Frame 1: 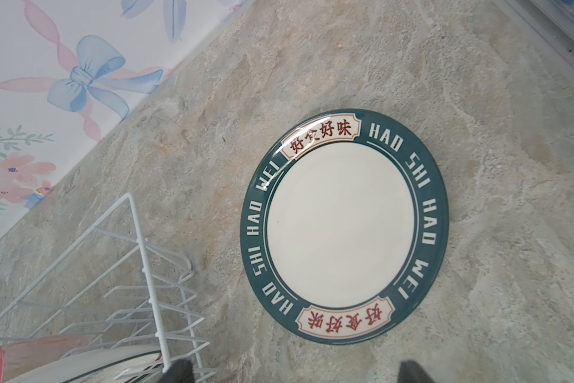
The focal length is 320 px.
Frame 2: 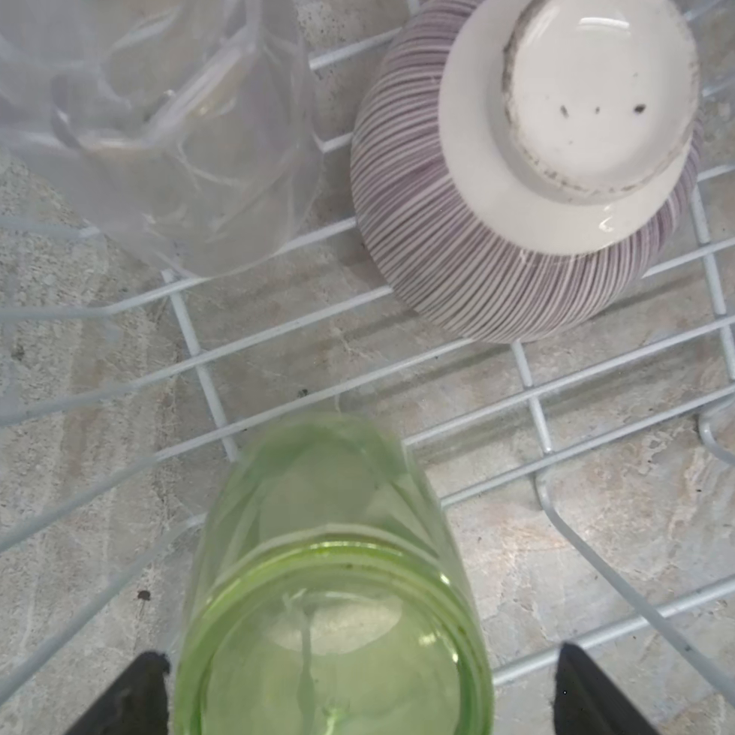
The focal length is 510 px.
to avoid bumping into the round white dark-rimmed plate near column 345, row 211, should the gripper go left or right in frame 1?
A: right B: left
B

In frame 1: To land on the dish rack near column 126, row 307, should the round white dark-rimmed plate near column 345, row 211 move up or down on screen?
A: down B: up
A

